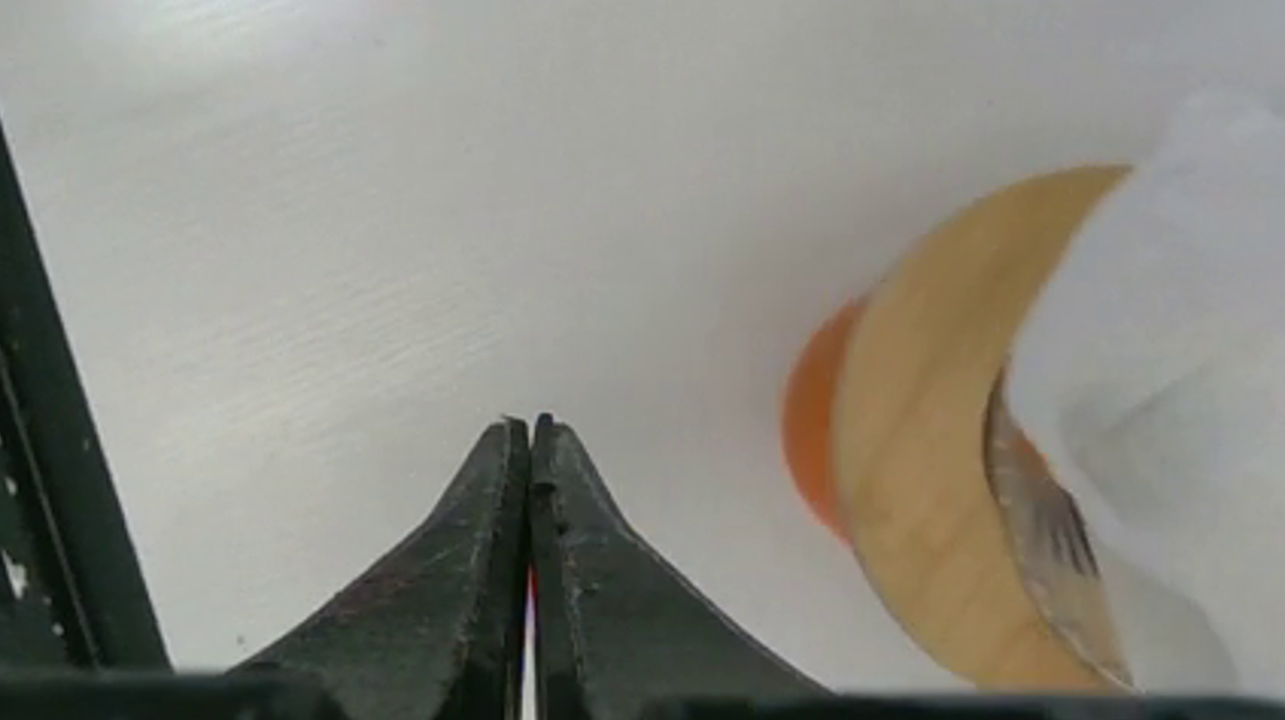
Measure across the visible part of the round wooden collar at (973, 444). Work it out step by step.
Physical span ≈ 10.0 cm
Edge pixels: (965, 675), (982, 198)
Span in pixels = √((982 - 965)² + (675 - 198)²) = 477 px
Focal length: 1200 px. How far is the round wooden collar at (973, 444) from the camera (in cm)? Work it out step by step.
Distance from the camera = focal length × physical span / span in pixels = 1200 × 10.0 / 477 = 25.2 cm
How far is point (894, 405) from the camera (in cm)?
25.0
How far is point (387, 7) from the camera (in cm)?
39.8
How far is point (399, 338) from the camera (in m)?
0.389
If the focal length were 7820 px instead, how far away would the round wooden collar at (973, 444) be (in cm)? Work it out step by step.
Distance from the camera = focal length × physical span / span in pixels = 7820 × 10.0 / 477 = 163.9 cm
